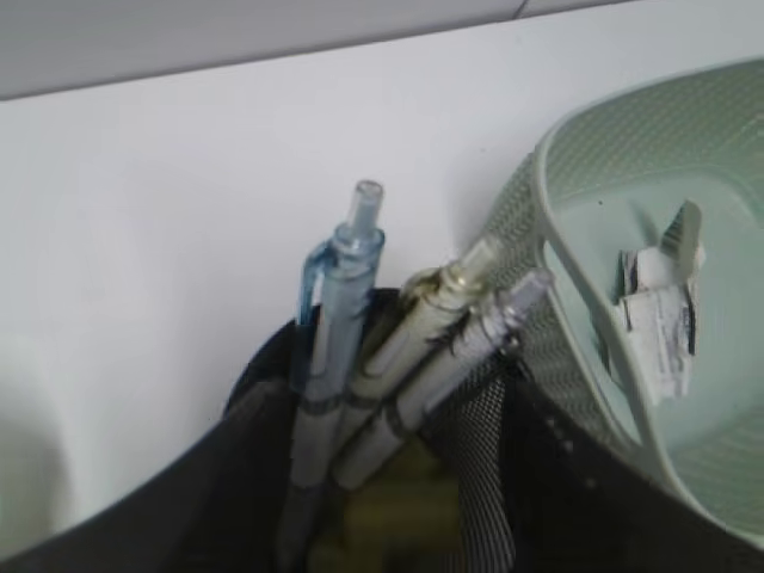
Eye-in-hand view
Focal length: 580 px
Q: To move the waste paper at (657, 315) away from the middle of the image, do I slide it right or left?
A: right
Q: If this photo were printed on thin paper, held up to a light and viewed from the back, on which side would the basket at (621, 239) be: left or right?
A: left
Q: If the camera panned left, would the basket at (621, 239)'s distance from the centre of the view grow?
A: yes
